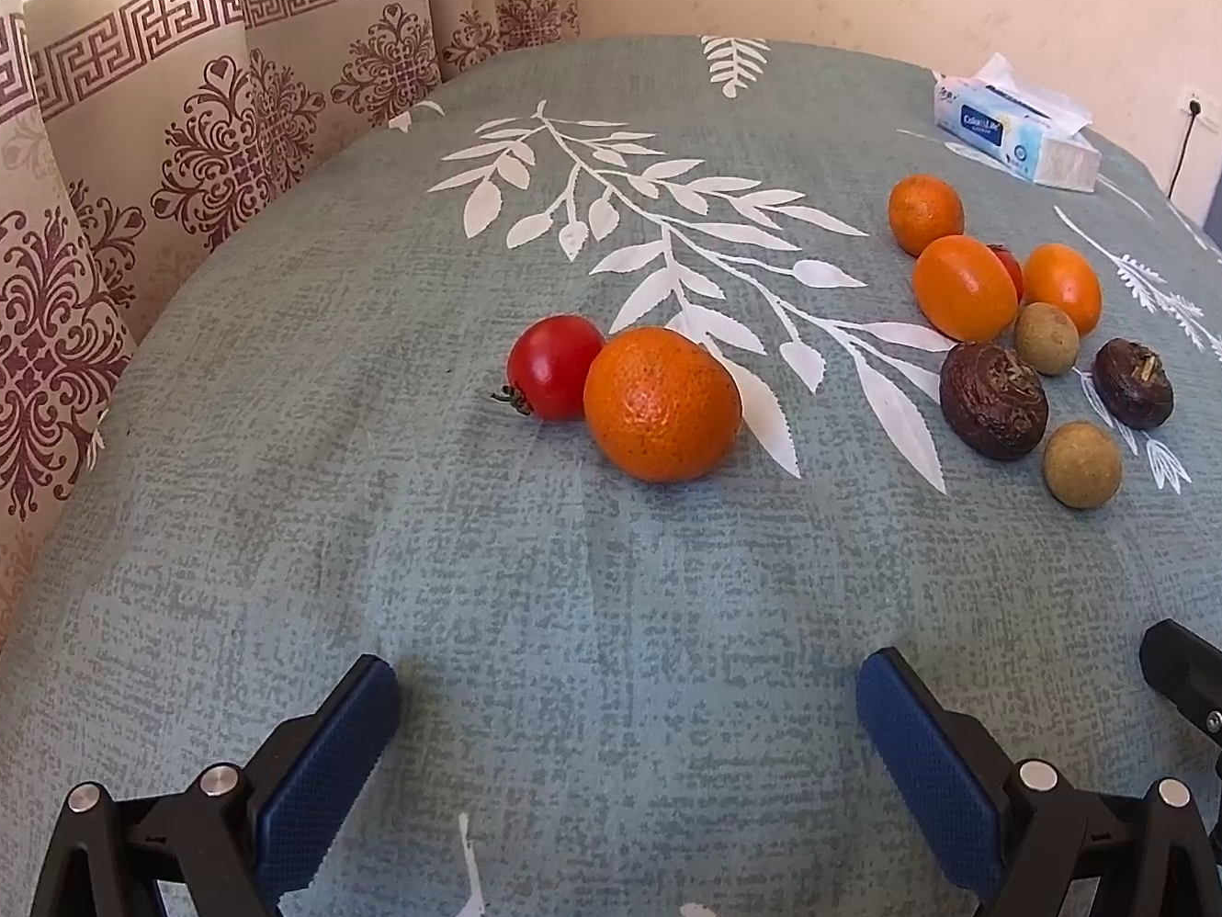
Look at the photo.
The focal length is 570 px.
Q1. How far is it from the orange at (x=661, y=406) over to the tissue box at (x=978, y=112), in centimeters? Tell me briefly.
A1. About 41.8 centimeters, straight-line.

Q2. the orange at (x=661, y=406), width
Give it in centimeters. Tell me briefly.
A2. 3.7 centimeters or so.

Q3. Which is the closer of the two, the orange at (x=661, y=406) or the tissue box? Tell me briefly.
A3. The orange is in front.

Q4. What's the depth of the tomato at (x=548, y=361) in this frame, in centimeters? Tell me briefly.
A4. It's about 13.9 centimeters away.

